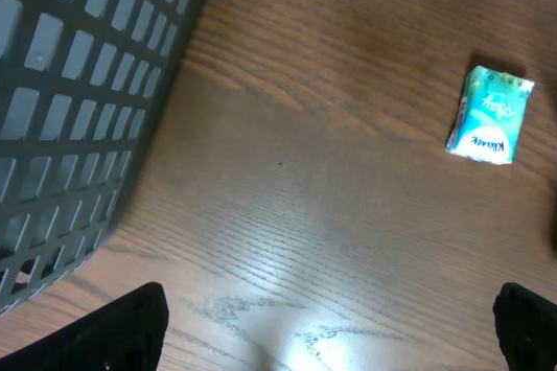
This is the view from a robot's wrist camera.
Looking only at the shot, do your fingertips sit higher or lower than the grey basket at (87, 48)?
Lower

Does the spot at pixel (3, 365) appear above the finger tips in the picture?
No

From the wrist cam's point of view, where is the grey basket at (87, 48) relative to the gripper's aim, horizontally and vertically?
Left 130 mm; up 58 mm

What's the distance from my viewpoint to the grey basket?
182 mm

